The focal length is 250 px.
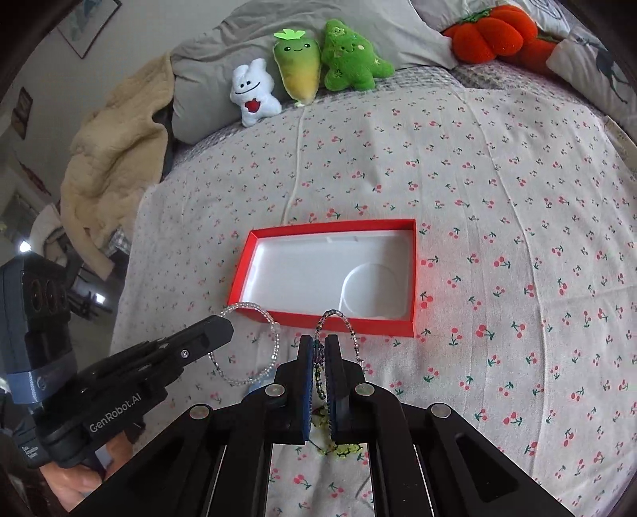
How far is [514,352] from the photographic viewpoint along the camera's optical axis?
158 millimetres

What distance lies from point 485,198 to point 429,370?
20.9 cm

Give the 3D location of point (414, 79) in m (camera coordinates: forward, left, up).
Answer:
(0.391, -0.216, 0.458)

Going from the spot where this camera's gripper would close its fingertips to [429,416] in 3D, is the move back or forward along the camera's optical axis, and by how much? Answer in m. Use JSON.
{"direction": "back", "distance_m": 0.066}

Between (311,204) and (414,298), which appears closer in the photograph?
(414,298)

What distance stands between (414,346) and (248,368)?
0.579ft

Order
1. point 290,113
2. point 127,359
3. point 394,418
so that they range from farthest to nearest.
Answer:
point 290,113
point 127,359
point 394,418

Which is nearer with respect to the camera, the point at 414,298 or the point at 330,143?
the point at 414,298

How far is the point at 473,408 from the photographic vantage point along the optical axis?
0.15 meters

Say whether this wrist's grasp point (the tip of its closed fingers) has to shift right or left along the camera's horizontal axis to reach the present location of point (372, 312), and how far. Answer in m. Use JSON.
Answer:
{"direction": "right", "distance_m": 0.043}

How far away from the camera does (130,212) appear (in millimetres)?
649

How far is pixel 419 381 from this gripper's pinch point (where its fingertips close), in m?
0.11

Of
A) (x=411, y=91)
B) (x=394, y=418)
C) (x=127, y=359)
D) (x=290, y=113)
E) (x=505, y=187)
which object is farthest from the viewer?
(x=290, y=113)

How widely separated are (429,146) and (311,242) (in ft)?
0.74

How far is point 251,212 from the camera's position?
0.36 meters

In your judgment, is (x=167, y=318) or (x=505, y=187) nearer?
(x=505, y=187)

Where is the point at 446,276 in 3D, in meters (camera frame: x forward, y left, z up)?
(0.219, -0.125, 0.003)

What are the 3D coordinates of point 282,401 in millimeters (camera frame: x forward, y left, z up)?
(73, 12, -40)

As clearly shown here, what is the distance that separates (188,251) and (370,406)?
16.73 inches

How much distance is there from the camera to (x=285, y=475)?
0.593 feet

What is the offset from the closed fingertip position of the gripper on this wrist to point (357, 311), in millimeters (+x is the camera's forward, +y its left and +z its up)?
(80, -31, 9)

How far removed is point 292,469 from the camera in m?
0.18

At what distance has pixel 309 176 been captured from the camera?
0.35 metres

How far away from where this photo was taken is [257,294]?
252 mm

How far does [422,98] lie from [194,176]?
488mm

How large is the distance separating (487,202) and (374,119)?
212 millimetres

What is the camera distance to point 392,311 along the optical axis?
195 millimetres
